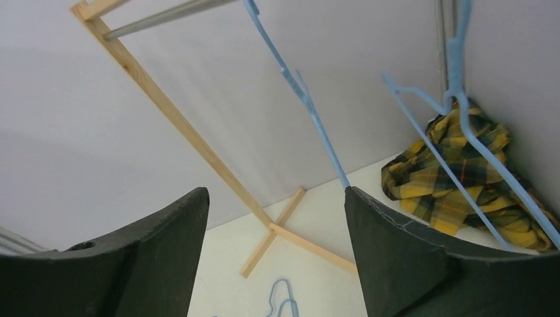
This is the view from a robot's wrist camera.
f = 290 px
- For this image, determine the depth of pixel (43, 139).
- 24.4 inches
- When you look at this photo, can you tell me which of the two, pixel (263, 236) or pixel (156, 43), is positioned farther away from the camera that took it?
- pixel (263, 236)
- Not the pixel distance, the real one: how far is pixel (283, 243) from pixel (287, 63)?
- 16.9 inches
- Depth reading at pixel (283, 243)?
- 28.2 inches
- Distance from camera: which is greater, pixel (243, 144) or pixel (287, 63)?
- pixel (243, 144)
